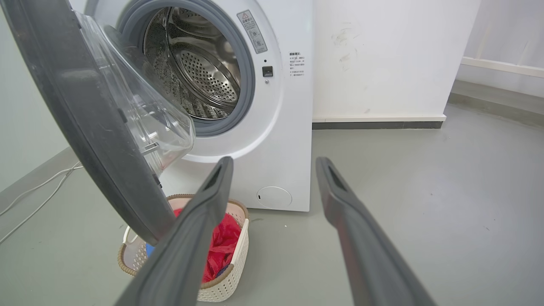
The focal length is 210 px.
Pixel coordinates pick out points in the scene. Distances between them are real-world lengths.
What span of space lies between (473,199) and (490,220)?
0.086 metres

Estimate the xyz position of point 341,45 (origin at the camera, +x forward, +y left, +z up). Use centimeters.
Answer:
(91.7, -31.3, 45.8)

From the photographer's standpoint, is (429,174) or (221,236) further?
(429,174)

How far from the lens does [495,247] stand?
0.555 meters

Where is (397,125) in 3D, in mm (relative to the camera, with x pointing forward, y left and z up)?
(1081, -664, 127)

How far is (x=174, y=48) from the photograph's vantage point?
830 mm

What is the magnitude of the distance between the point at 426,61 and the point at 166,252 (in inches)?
46.71

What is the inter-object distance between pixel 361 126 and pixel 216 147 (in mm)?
831

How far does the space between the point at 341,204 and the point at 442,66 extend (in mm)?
1177

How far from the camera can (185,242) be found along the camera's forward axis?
0.068m

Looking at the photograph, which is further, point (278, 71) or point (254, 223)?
point (254, 223)

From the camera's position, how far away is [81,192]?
92.4cm

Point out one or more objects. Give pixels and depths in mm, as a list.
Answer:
- door (76, 106): 168 mm

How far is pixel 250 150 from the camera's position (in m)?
0.568

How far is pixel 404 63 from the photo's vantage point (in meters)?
0.921

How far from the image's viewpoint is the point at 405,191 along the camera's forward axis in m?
0.758

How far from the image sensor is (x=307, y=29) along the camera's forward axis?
384mm

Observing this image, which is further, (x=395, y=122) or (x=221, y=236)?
(x=395, y=122)
